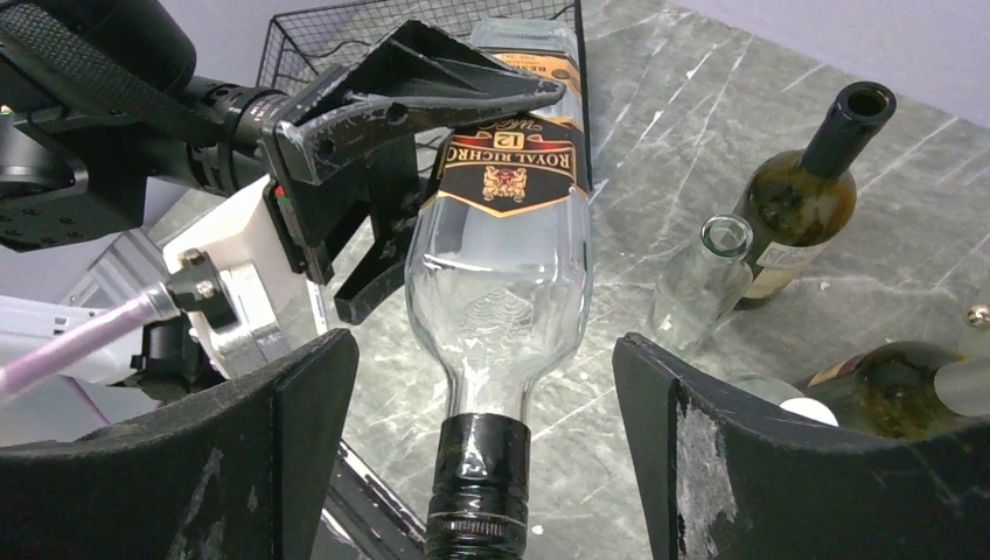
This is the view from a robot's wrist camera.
From the viewpoint of someone looking back toward the camera, is the wine bottle located at (795, 204) on their left or right?
A) left
B) right
A)
Which half of a mirrored copy of this photo contains the wine bottle located at (795, 204), left or right?
A) left
B) right
A)
